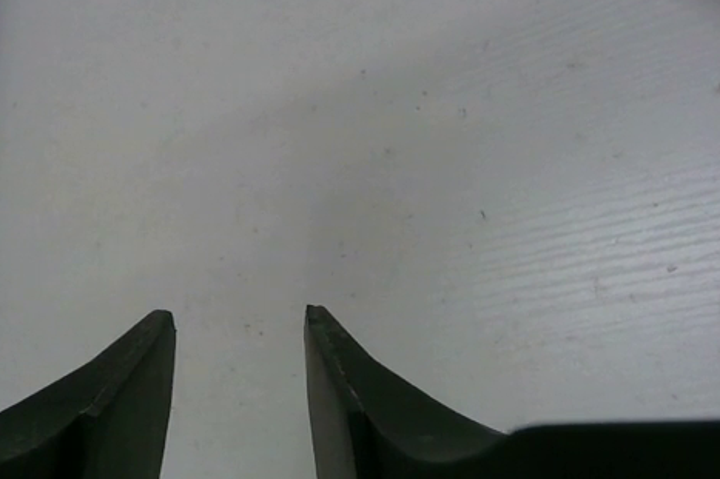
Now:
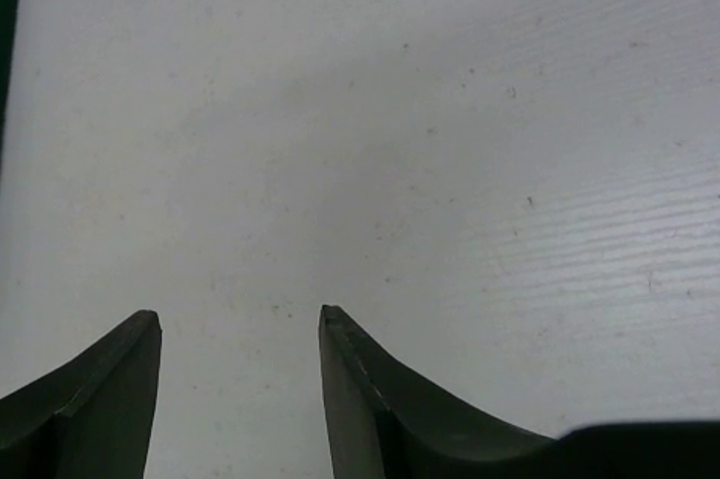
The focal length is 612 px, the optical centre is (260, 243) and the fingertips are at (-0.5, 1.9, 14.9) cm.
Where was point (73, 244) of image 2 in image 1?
[48, 273]
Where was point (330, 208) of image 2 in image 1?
[297, 228]
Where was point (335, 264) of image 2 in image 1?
[303, 281]
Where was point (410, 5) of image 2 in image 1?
[366, 33]
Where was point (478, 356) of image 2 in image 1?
[439, 365]
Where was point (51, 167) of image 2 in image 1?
[25, 198]
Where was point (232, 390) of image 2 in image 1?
[208, 408]
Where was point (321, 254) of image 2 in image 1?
[289, 273]
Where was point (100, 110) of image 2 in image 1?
[74, 140]
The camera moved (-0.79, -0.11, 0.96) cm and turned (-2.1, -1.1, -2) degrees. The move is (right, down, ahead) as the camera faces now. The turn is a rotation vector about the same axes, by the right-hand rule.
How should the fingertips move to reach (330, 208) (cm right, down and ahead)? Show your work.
In image 1: (297, 228)
Lens distortion: small
With the camera's turn undone = (297, 228) rotated by (2.1, 1.1, 2) degrees = (310, 207)
Shift in x = 310 − 330 = -20 px
Pixels from centre = 310 − 260 = 50 px
Depth = (focal length × move right − pixels from centre × move ahead) / shift = (612 × (-0.79) − 50 × 0.96) / (-20) = (-483.48 − 48) / (-20) = -531.48 / (-20) = 26.6 cm
Right of the camera = (x − centre x) × depth / focal length = (330 − 260) × 26.6 / 612 = 3.0 cm
Down from the camera = (y − centre y) × depth / focal length = (208 − 243) × 26.6 / 612 = -1.5 cm
From the fingertips = (right, down, depth) − fingertips = (3.0, -1.5, 26.6) − (-0.5, 1.9, 14.9) = (3.5, -3.4, 11.7) cm
Between the fingers? no
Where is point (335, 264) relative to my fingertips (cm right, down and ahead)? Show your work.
In image 1: (303, 281)
Lens distortion: small
With the camera's turn undone = (303, 281) rotated by (2.1, 1.1, 2) degrees = (314, 260)
Shift in x = 314 − 335 = -21 px
Pixels from centre = 314 − 260 = 54 px
Depth = (focal length × move right − pixels from centre × move ahead) / shift = (612 × (-0.79) − 54 × 0.96) / (-21) = (-483.48 − 51.84) / (-21) = -535.32 / (-21) = 25.5 cm
Right of the camera = (x − centre x) × depth / focal length = (335 − 260) × 25.5 / 612 = 3.1 cm
Down from the camera = (y − centre y) × depth / focal length = (264 − 243) × 25.5 / 612 = 0.9 cm
From the fingertips = (right, down, depth) − fingertips = (3.1, 0.9, 25.5) − (-0.5, 1.9, 14.9) = (3.6, -1.0, 10.6) cm
Between the fingers? no
